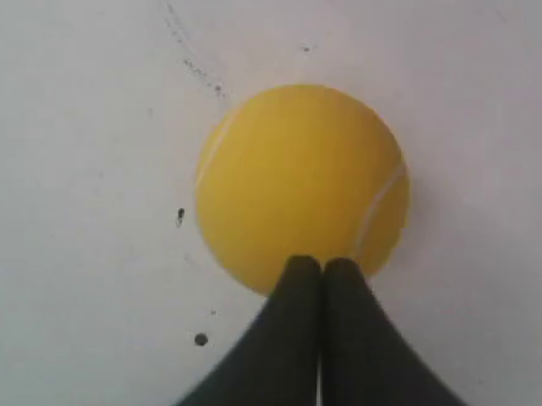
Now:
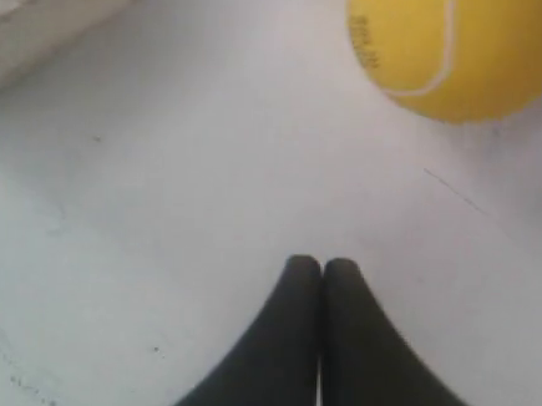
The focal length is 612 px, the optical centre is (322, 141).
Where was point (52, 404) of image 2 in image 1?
[217, 88]
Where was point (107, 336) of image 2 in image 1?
[266, 33]
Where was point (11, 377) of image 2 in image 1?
[184, 60]
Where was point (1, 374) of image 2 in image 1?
[176, 55]
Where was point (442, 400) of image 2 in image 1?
on the gripper
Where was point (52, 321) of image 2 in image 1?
[220, 13]
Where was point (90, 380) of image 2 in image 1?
[249, 71]
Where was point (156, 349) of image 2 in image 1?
[306, 50]
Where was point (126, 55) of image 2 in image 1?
out of view
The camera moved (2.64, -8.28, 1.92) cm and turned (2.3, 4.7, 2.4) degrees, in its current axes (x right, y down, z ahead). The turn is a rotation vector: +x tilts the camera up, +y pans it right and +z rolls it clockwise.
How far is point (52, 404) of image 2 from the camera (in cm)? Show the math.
In image 1: (217, 88)
Lens distortion: small
Without the rotation = (217, 88) rotated by (-2.3, -4.7, -2.4) degrees = (163, 118)
Parallax in y = 118 - 404 = -286 px
Pixels from centre = 118 - 141 = -23 px
Depth = (focal length × move down - pixels from centre × move ahead) / parallax = (612 × (-8.28) - (-23) × 1.92) / (-286) = (-5067.36 - (-44.16)) / (-286) = -5023.2 / (-286) = 17.6 cm
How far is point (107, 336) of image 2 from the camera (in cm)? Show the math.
In image 1: (266, 33)
Lens distortion: small
Without the rotation = (266, 33) rotated by (-2.3, -4.7, -2.4) degrees = (211, 61)
Parallax in y = 61 - 336 = -275 px
Pixels from centre = 61 - 141 = -80 px
Depth = (focal length × move down - pixels from centre × move ahead) / parallax = (612 × (-8.28) - (-80) × 1.92) / (-275) = (-5067.36 - (-153.6)) / (-275) = -4913.76 / (-275) = 17.9 cm
